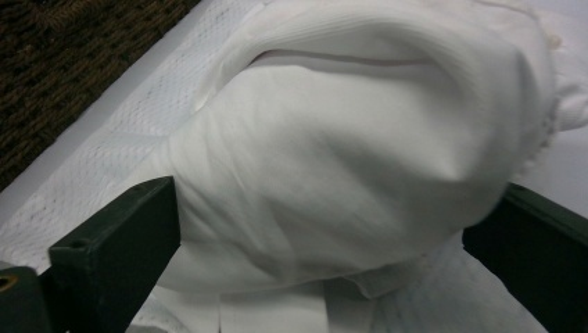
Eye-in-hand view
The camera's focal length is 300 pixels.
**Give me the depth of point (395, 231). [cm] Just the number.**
7.5

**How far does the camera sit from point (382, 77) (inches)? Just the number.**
2.9

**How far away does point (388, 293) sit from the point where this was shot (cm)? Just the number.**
11.5

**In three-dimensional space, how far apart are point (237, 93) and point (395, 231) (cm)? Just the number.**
5.7

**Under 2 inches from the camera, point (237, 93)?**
No

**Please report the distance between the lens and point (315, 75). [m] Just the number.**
0.079

